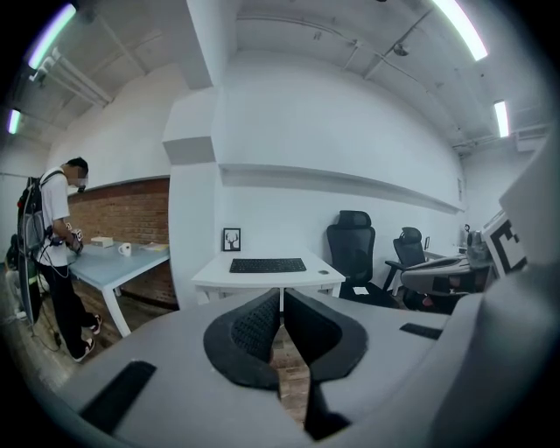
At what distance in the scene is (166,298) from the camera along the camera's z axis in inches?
40.65

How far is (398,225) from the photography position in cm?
141.1

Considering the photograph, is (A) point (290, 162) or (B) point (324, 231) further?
(B) point (324, 231)

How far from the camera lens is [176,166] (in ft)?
2.78

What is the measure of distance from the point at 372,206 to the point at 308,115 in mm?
1164

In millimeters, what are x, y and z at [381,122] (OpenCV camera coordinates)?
(1200, -1207, 1116)

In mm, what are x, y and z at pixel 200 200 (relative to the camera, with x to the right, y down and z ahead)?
(-604, -166, 895)

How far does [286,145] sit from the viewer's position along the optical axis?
985 millimetres

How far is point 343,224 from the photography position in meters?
1.17

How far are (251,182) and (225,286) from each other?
86.4 cm

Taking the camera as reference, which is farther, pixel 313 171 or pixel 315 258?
pixel 313 171

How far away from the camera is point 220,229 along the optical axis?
1034 millimetres

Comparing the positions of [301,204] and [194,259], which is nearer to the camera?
[194,259]

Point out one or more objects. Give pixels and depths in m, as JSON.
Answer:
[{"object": "keyboard", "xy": [267, 265], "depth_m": 0.756}]

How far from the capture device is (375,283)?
1397 millimetres

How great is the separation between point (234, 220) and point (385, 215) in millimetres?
1696

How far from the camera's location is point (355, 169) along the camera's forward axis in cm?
109.4

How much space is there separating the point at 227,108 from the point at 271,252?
132.7 centimetres
